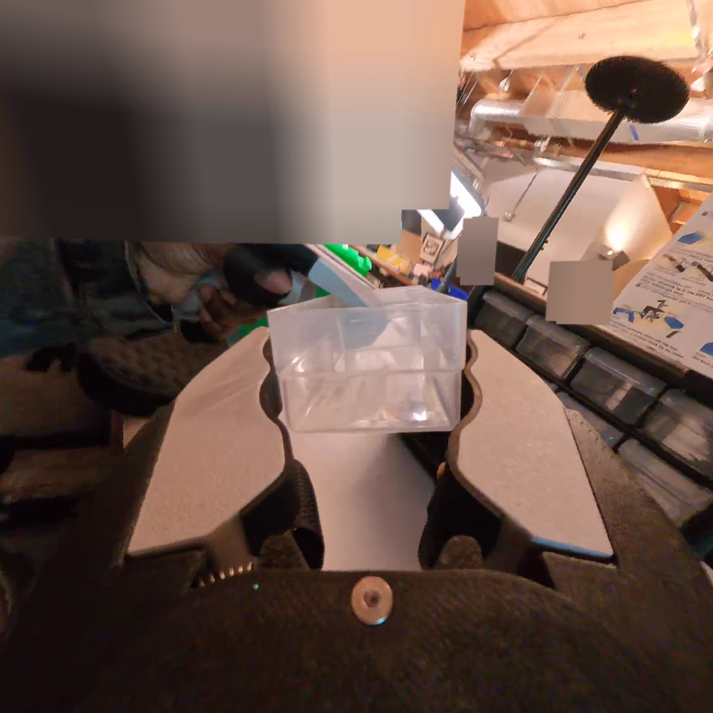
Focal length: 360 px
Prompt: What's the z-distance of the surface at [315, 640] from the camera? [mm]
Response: 47 mm

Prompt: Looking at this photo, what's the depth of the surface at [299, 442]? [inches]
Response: 13.0 in

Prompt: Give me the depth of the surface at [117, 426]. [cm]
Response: 26.5 cm

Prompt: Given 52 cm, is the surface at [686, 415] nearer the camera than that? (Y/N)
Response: Y

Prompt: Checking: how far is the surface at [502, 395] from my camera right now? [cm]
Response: 9.2 cm

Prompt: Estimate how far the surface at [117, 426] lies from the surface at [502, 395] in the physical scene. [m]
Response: 0.274 m

